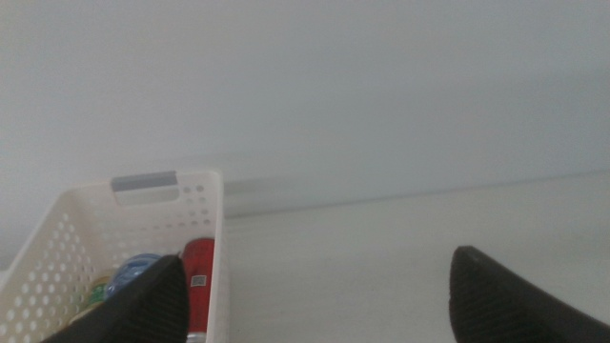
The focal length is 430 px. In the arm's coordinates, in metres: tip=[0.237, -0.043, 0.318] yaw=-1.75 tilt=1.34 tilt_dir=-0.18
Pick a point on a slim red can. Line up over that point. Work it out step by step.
Slim red can: at (198, 276)
Going straight down, the gripper lands: below the image
Error right in the image ≈ -0.122 m
Error up in the image ≈ 0.247 m
Image right, in the arm's axes = (cos(yaw), sin(yaw)) = (cos(-1.75), sin(-1.75)) = (-0.178, -0.984)
Image up, in the arm's axes = (-sin(yaw), cos(yaw)) = (0.984, -0.178)
Move = error right × image right + error up × image up = -0.122 × (-0.178, -0.984) + 0.247 × (0.984, -0.178) = (0.265, 0.076) m
Goal = tip + move = (0.237, -0.043) + (0.265, 0.076) = (0.502, 0.033) m
Length of the move = √(0.265² + 0.076²) = 0.276 m
Lined up before moving (within 0.02 m)? 0.276 ≥ 0.02, so no
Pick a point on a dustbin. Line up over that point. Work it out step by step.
Dustbin: at (143, 206)
Going straight down, the gripper lands: below the image
Error right in the image ≈ -0.192 m
Error up in the image ≈ 0.315 m
Image right, in the arm's axes = (cos(yaw), sin(yaw)) = (cos(-1.75), sin(-1.75)) = (-0.178, -0.984)
Image up, in the arm's axes = (-sin(yaw), cos(yaw)) = (0.984, -0.178)
Move = error right × image right + error up × image up = -0.192 × (-0.178, -0.984) + 0.315 × (0.984, -0.178) = (0.344, 0.133) m
Goal = tip + move = (0.237, -0.043) + (0.344, 0.133) = (0.581, 0.090) m
Length of the move = √(0.344² + 0.133²) = 0.369 m
Lined up before moving (within 0.02 m)? 0.369 ≥ 0.02, so no
